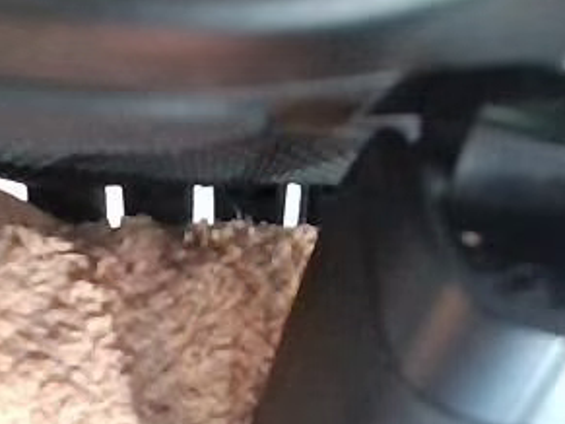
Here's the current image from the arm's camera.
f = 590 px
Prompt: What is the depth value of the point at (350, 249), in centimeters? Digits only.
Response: 7.2

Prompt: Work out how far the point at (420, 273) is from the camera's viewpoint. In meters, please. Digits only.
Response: 0.065

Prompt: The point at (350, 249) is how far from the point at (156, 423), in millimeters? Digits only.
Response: 49

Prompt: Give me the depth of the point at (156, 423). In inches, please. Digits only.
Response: 3.7

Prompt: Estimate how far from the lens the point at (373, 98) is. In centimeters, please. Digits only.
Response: 6.9

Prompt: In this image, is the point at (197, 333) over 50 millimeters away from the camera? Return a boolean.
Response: true

